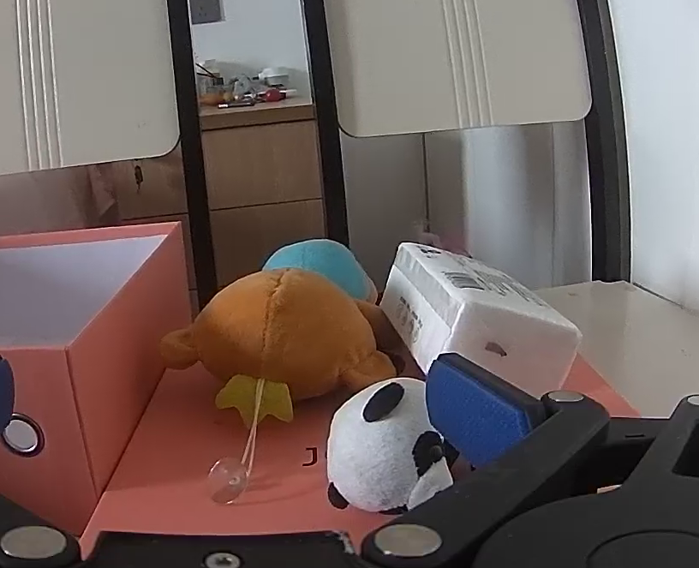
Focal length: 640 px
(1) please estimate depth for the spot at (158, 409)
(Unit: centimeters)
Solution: About 39.0 cm from the camera.
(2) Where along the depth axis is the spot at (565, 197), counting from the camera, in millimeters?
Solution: The depth is 854 mm.
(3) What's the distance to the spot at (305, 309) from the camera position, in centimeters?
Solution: Estimated at 37.2 cm.
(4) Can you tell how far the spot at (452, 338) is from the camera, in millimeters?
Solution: Around 347 mm.
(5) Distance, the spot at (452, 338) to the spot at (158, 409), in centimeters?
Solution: That's roughly 18.9 cm.
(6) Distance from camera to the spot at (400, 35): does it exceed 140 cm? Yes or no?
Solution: no
